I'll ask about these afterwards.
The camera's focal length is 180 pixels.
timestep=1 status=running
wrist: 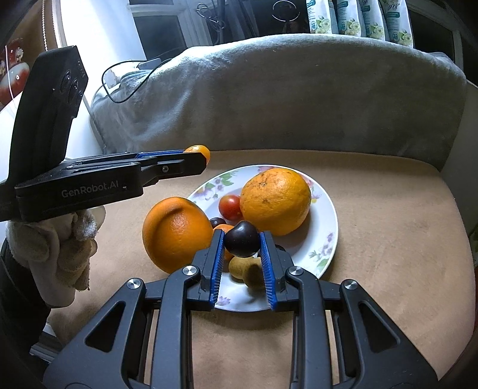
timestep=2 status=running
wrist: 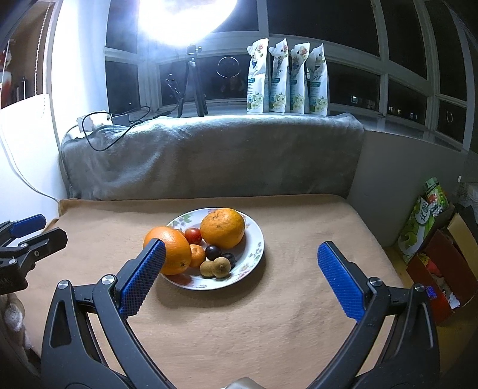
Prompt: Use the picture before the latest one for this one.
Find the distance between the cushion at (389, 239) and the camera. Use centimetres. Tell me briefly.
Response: Roughly 14.8 cm.

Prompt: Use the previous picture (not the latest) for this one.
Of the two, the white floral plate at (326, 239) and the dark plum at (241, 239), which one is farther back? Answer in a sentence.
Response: The white floral plate sits farther back.

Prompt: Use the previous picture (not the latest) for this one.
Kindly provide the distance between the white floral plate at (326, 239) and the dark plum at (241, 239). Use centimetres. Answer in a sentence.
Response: It's about 8.7 cm.

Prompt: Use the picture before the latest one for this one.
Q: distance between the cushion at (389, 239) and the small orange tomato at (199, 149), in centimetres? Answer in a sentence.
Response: They're about 21.9 cm apart.

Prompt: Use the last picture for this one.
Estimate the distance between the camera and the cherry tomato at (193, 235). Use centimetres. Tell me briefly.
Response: Estimated at 30.6 cm.

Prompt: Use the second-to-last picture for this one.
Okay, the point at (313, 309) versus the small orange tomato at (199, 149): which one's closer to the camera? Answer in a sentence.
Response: Pretty sure it's the point at (313, 309).

